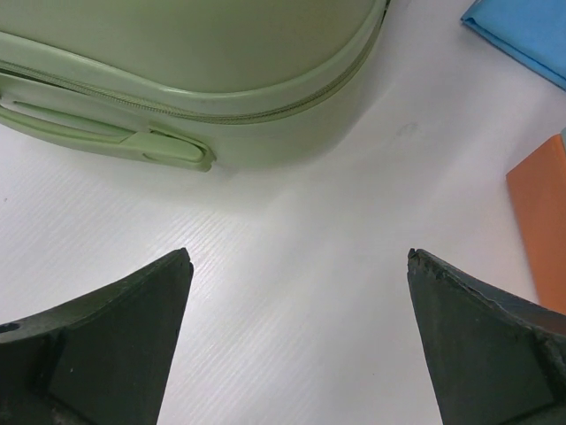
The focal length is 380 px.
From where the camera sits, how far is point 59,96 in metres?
0.250

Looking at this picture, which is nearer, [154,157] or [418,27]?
[154,157]

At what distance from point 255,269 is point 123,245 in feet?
0.364

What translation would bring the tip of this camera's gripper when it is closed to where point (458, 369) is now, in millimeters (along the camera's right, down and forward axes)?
(41, 25, -50)

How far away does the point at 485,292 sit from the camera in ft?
0.313

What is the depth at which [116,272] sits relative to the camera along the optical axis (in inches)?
12.26

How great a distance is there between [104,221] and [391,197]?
0.237m

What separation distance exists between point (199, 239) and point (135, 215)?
59 millimetres

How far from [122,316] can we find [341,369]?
21.6 cm

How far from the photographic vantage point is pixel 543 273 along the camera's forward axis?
0.845 feet

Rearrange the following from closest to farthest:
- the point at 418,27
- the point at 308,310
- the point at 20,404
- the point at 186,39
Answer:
the point at 20,404, the point at 186,39, the point at 308,310, the point at 418,27

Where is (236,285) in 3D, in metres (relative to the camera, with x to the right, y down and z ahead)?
(-0.036, 0.057, 0.299)

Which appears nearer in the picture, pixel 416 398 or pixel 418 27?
pixel 416 398

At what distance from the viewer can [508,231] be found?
0.288m

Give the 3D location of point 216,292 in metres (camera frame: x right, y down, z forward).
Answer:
(-0.051, 0.062, 0.299)

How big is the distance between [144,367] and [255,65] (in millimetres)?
128

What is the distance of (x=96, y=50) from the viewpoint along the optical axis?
186 millimetres

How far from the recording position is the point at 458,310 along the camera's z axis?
0.099 meters

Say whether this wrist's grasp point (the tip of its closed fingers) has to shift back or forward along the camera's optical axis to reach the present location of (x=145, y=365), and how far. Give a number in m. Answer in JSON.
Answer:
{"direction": "back", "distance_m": 0.041}

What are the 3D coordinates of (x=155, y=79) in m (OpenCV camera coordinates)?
(-0.062, -0.064, 0.188)

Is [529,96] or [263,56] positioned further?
[529,96]

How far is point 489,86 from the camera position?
1.060 feet

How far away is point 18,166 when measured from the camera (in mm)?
348

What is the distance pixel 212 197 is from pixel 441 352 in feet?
0.792

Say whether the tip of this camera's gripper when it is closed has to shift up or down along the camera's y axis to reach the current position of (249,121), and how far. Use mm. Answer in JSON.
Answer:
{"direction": "up", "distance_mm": 66}

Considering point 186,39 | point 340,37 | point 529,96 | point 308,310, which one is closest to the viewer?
point 186,39

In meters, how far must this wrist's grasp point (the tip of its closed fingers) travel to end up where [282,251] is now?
0.154
